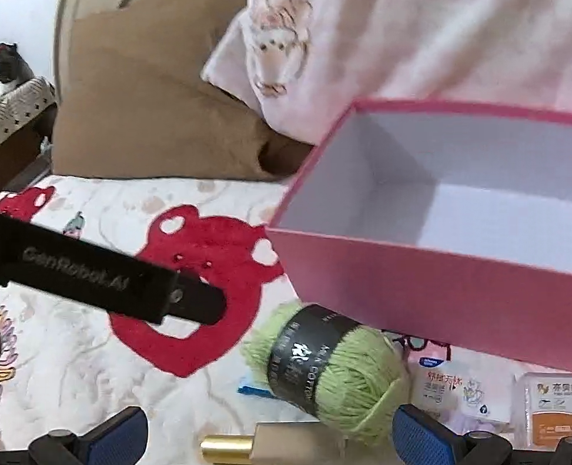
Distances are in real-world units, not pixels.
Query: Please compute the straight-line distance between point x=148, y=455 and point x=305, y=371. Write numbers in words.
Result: one hundred sixty-eight millimetres
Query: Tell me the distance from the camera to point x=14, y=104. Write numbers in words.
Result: one thousand two hundred twenty-nine millimetres
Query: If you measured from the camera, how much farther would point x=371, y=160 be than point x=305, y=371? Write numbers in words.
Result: one hundred eighty millimetres
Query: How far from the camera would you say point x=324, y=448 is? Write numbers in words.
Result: two hundred eighty-four millimetres
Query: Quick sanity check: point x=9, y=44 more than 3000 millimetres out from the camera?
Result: no
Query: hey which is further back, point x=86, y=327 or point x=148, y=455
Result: point x=86, y=327
